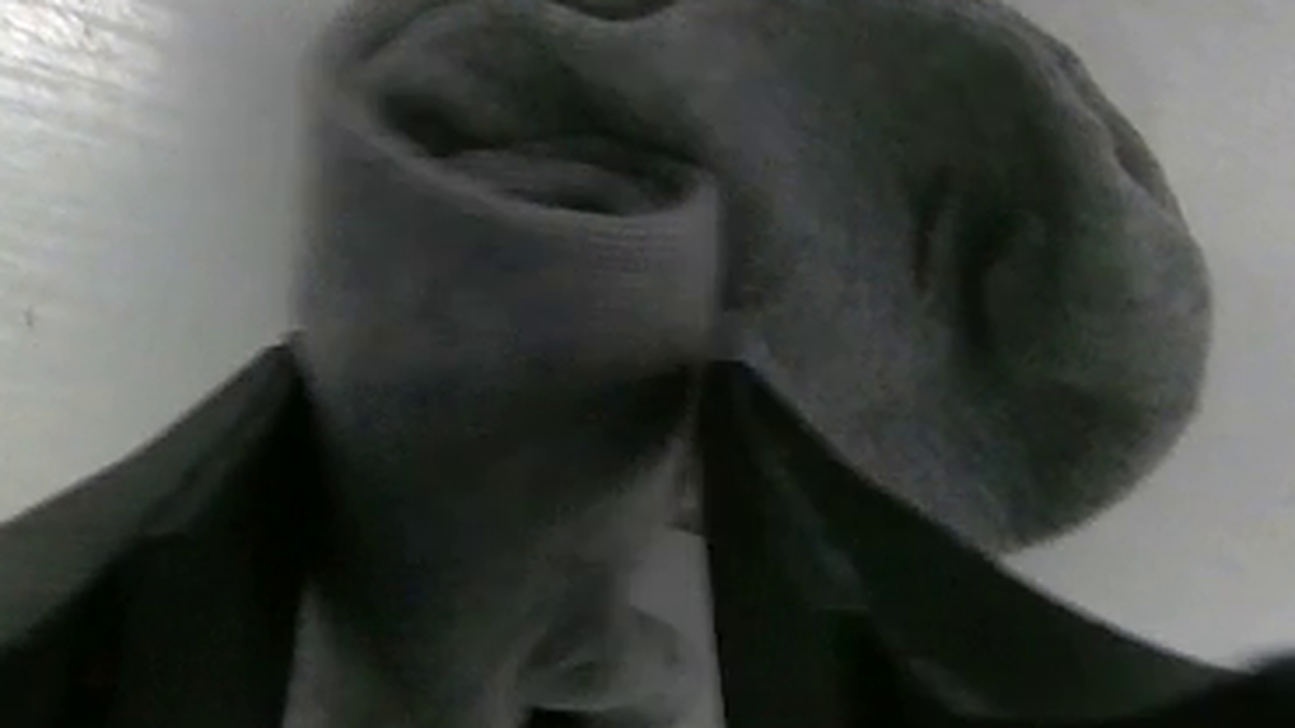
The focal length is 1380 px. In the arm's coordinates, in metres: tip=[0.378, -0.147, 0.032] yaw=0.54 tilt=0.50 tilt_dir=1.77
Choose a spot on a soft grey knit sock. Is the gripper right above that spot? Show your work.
Soft grey knit sock: at (617, 159)
Going straight down, the gripper lands at: (514, 385)
Gap right in the picture ~ 0.012 m
Gap up in the picture ~ 0.024 m
Picture right, in the arm's axes = (cos(yaw), sin(yaw)) = (cos(0.54), sin(0.54)) = (0.858, 0.514)
Picture up, in the arm's axes = (-sin(yaw), cos(yaw)) = (-0.514, 0.858)
Move = gap right * picture right + gap up * picture up = 0.012 * (0.858, 0.514) + 0.024 * (-0.514, 0.858) = (-0.002, 0.027) m
Target = tip + move = (0.378, -0.147) + (-0.002, 0.027) = (0.376, -0.120) m
Length of the move = sqrt((-0.002)**2 + 0.027**2) = 0.027 m
Lined up (within 0.02 m)? 0.027 >= 0.02, so no
